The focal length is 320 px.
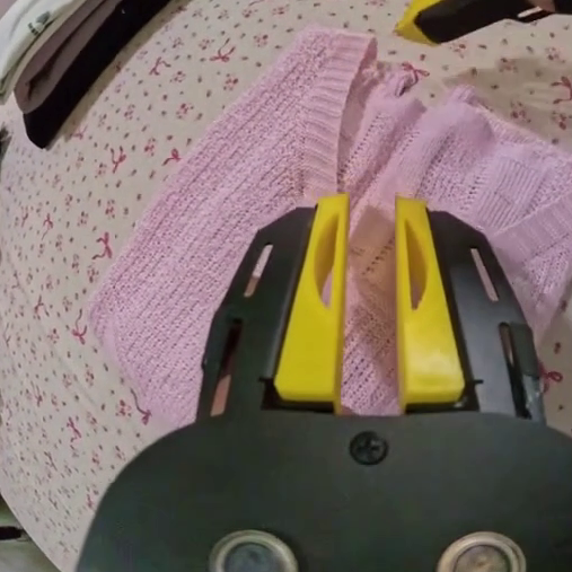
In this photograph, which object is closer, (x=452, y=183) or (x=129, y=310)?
(x=452, y=183)

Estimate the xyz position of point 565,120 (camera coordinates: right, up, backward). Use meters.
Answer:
(0.217, 0.121, -0.158)

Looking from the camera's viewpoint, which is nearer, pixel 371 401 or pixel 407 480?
pixel 407 480

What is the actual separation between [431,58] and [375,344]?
0.778 ft

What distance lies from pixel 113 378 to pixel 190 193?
20.3 centimetres

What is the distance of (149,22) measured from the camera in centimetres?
35.4

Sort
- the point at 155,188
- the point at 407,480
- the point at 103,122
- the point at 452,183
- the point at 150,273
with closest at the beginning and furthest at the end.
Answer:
the point at 407,480 → the point at 452,183 → the point at 150,273 → the point at 155,188 → the point at 103,122

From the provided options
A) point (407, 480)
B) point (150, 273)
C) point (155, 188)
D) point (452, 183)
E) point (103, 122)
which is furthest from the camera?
point (103, 122)

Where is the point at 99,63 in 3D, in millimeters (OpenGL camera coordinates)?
(-299, 291, -360)

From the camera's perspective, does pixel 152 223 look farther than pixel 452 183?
Yes

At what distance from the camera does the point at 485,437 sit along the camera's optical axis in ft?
0.161

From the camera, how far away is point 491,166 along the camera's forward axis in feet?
0.534

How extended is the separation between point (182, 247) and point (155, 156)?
14.3 centimetres

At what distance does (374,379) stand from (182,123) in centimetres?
29.1

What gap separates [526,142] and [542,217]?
0.065 meters

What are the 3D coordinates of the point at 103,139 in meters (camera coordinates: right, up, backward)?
(-0.241, 0.162, -0.347)

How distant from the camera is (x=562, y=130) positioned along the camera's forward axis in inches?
6.28

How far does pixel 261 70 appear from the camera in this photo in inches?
10.42

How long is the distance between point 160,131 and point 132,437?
305 millimetres

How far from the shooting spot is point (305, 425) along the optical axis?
0.059 meters

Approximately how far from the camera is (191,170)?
0.231 m

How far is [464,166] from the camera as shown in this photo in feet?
0.560

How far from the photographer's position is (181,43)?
0.317 m
